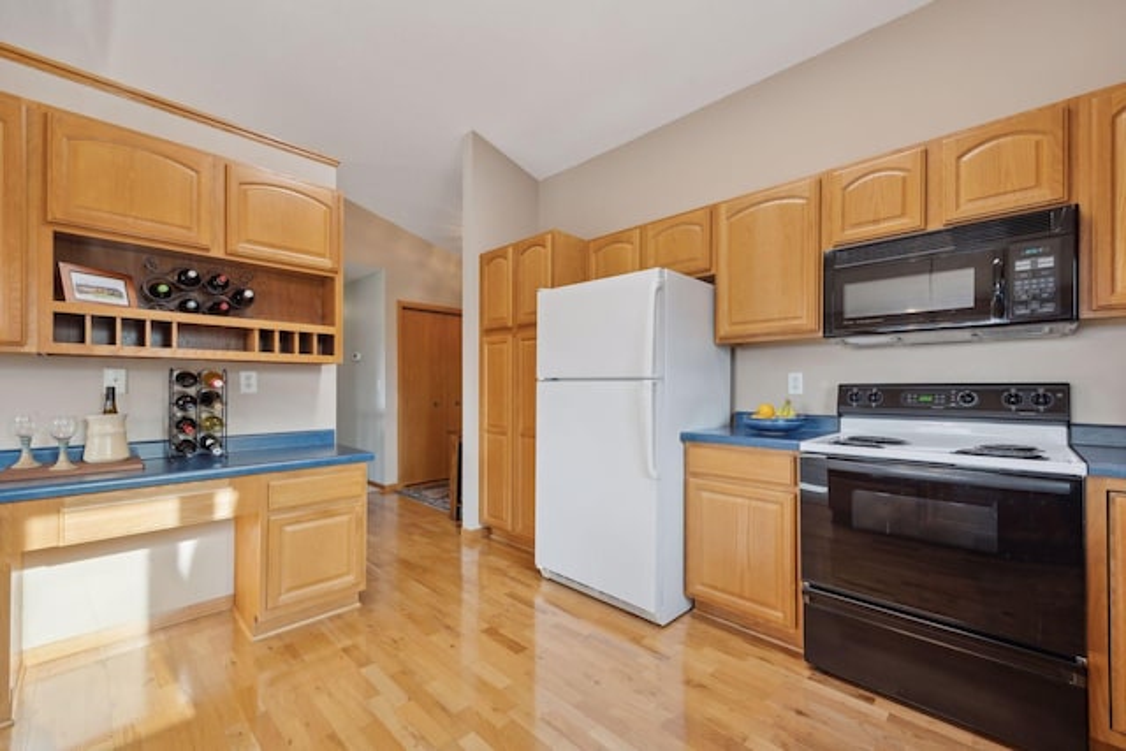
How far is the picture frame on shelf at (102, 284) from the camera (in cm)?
204.7
